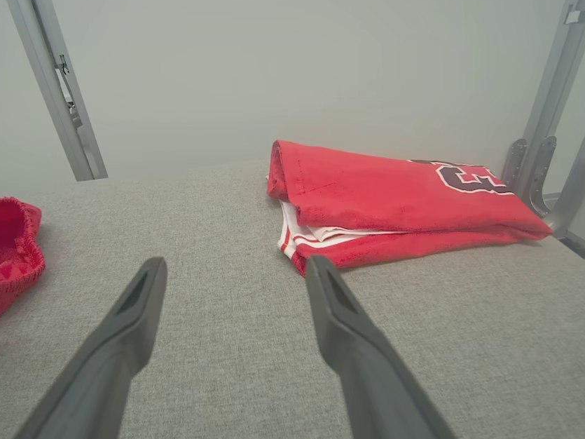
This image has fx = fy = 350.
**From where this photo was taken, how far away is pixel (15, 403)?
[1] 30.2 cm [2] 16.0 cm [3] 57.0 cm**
2

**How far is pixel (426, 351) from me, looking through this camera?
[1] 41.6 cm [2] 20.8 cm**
2

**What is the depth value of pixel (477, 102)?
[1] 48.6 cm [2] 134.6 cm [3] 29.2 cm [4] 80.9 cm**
4

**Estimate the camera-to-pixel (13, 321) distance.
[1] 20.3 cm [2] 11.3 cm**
1

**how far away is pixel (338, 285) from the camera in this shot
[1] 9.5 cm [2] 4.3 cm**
1

